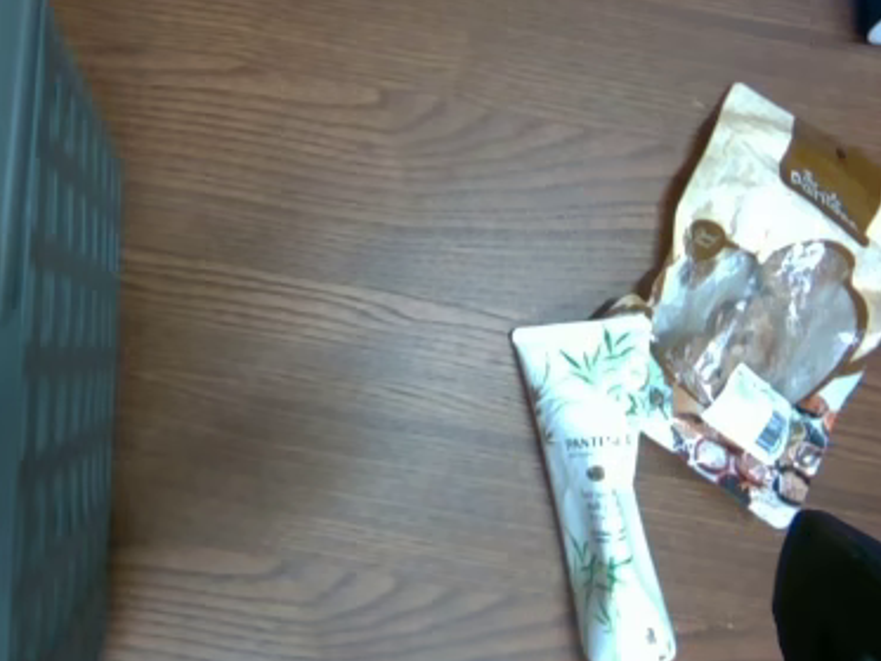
- The white barcode label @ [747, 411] is where the tube has to end up. Which way does it move, left or right?
- right
- Does the width of the white barcode label fall short of 1.2 inches?
- nope
